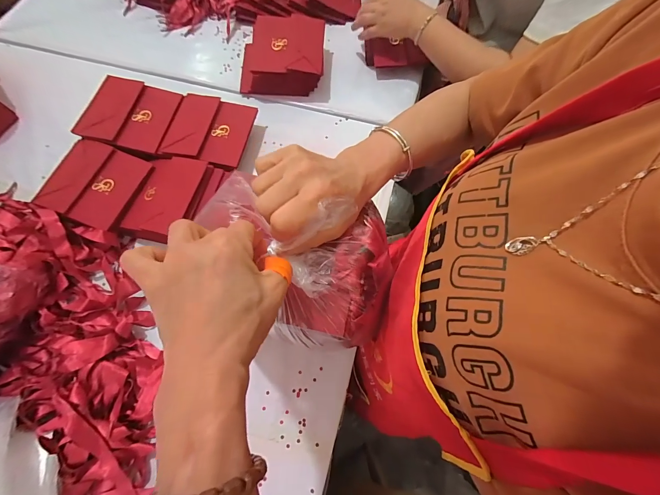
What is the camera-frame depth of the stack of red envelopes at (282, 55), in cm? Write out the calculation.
Edge pixels: (243, 55), (323, 55)
Actual size across the view ≈ 16.6 cm
Apparent size = 323 - 243 = 80 px
Focal length ≈ 290 px
Depth = focal length · actual size / apparent size = 290 · 16.6 / 80 = 60.2 cm
